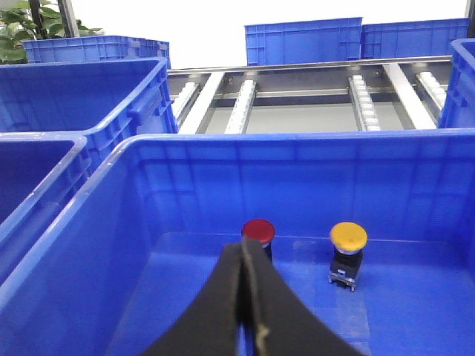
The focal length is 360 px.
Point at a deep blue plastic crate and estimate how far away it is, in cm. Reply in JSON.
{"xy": [322, 40], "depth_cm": 138.3}
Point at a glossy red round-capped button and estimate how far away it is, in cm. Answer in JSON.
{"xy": [257, 229], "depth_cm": 42.6}
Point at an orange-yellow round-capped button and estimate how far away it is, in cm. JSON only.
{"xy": [349, 236], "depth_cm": 39.6}
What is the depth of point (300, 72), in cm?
105.9
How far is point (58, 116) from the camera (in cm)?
84.9
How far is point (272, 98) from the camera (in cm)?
108.1
